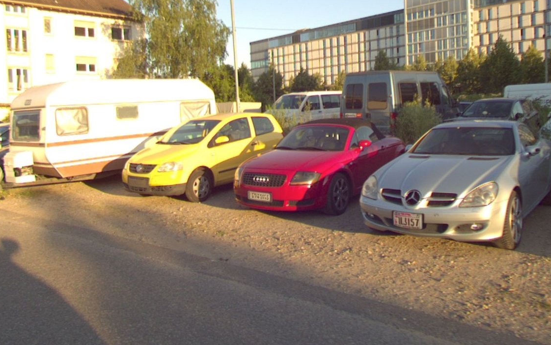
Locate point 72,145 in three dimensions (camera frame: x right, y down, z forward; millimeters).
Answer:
(-4264, -556, 10347)

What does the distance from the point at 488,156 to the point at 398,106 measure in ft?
26.0

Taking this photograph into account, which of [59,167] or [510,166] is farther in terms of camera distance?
[59,167]

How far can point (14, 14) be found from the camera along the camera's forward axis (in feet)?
114

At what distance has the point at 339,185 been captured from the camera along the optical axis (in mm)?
7197

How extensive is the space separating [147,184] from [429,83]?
9.91 metres

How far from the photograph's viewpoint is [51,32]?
36697 mm

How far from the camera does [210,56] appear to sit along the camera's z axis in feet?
116

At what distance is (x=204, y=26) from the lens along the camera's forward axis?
29.2 m

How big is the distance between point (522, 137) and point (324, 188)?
9.48 feet

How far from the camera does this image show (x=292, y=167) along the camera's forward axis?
7081 millimetres

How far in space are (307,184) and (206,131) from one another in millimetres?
4495

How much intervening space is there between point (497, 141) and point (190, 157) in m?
5.04

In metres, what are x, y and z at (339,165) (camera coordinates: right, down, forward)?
(0.95, -0.10, 7.27)

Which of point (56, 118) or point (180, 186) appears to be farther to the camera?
point (56, 118)

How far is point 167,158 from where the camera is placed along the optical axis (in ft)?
28.2

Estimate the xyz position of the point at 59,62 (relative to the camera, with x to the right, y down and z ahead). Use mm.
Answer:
(-16610, -8250, 37203)

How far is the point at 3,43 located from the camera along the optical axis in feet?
112

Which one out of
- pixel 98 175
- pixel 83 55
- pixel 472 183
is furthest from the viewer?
pixel 83 55

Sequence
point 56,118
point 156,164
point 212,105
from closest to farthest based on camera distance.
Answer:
point 156,164 < point 56,118 < point 212,105

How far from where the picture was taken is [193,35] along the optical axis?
30271 mm

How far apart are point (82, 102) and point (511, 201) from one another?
8.67 metres

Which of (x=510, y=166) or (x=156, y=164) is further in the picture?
(x=156, y=164)
